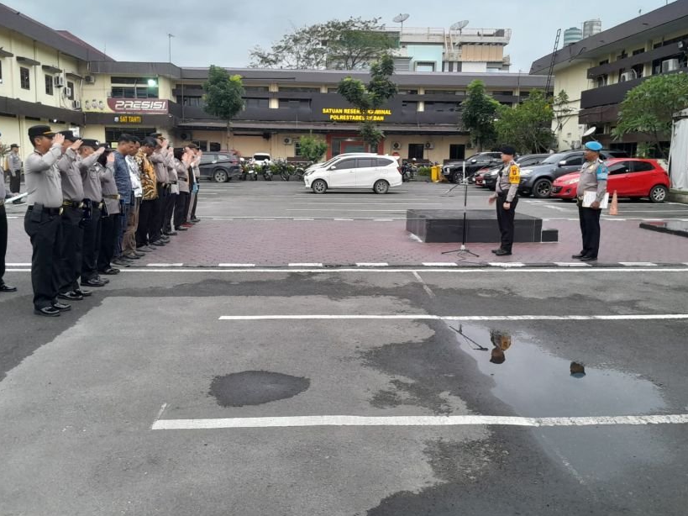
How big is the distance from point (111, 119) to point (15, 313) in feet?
123

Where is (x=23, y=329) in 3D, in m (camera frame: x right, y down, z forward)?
(-3.16, 0.70, 6.26)

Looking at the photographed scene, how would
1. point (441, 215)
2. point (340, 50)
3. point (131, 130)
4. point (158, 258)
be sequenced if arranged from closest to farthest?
point (158, 258), point (441, 215), point (131, 130), point (340, 50)

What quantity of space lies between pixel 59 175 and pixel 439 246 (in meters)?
6.71

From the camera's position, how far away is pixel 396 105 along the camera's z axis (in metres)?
45.1

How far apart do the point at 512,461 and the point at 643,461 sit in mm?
758

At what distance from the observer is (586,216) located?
33.3 ft

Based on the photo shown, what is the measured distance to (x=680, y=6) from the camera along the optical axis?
2661 centimetres

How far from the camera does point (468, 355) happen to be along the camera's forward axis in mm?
5544

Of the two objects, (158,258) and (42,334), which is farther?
(158,258)

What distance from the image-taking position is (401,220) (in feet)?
52.7

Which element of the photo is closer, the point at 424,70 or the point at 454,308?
the point at 454,308

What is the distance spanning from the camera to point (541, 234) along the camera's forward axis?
12056mm

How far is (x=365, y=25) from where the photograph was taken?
55.6 m

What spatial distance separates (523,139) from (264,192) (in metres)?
17.7

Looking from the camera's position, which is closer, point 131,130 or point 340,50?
point 131,130

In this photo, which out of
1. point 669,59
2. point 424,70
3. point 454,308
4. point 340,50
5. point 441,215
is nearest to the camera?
point 454,308

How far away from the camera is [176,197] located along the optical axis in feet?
42.8

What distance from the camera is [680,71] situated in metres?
26.0

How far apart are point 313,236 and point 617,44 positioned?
2695 centimetres

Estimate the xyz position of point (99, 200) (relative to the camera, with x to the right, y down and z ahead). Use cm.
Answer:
(-315, -74, 816)

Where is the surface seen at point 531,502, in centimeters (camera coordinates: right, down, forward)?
(95, 124, 322)

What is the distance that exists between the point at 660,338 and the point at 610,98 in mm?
29821
